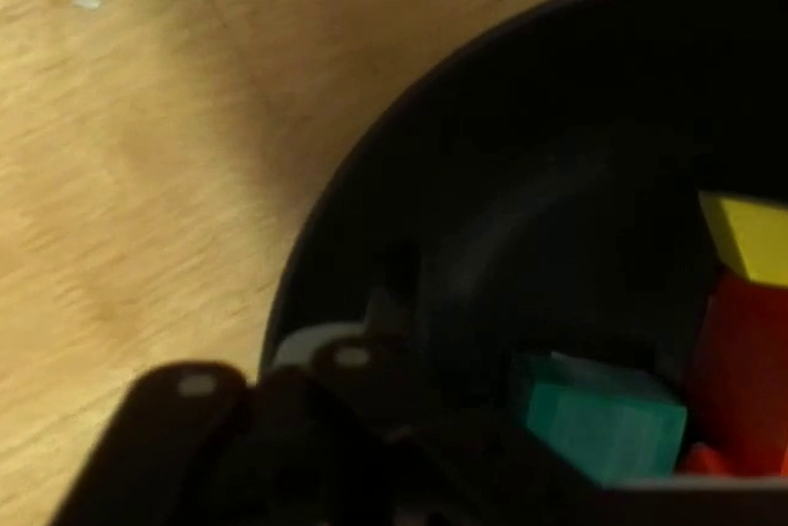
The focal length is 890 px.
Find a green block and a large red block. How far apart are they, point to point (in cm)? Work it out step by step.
Green block: pixel (608, 429), depth ≈ 20.5 cm
Large red block: pixel (758, 380), depth ≈ 20.4 cm
Gap across the image ≈ 3.6 cm
Depth gap = 20.5 - 20.4 = 0.1 cm
Total distance = √(gap across the image² + depth gap²) = √(3.6² + 0.1²) = 3.6 cm
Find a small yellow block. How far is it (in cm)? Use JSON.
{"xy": [776, 248], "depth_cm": 21.2}
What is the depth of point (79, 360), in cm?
23.1
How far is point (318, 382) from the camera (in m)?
0.113
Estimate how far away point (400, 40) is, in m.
0.228
